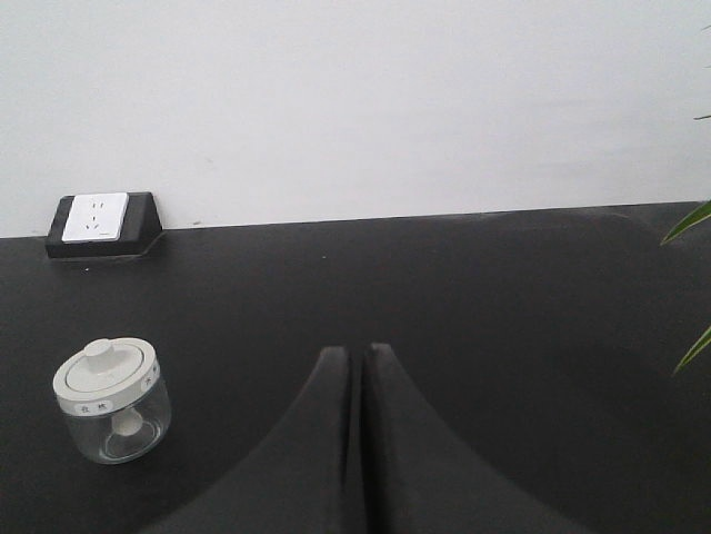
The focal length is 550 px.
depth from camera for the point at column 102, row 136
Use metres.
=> About 0.849 metres.
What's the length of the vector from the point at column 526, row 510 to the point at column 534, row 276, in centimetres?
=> About 67.3 centimetres.
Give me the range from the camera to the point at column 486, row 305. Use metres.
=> About 0.650 metres.
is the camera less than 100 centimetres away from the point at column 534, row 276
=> Yes.
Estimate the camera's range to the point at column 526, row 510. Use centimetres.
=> About 6.4 centimetres.
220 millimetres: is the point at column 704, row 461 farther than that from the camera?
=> Yes.
